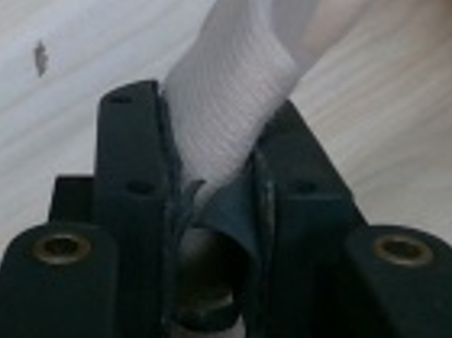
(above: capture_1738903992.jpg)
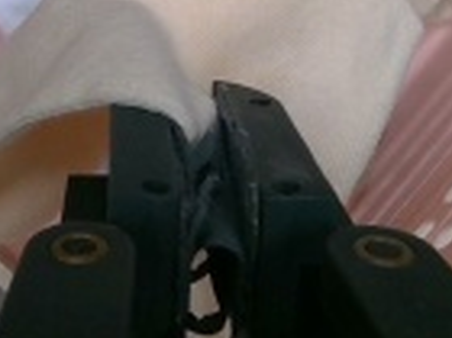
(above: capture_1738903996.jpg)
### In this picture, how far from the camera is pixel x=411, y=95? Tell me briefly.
Approximately 9.2in.

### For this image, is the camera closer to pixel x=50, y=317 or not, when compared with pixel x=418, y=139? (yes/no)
yes

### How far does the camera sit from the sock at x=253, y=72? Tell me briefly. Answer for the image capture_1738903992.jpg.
Maybe 3.9in.

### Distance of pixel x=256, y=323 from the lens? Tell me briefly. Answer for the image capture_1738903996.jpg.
3.3in, roughly.

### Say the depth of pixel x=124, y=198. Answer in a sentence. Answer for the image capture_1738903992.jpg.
That's 3.3in.

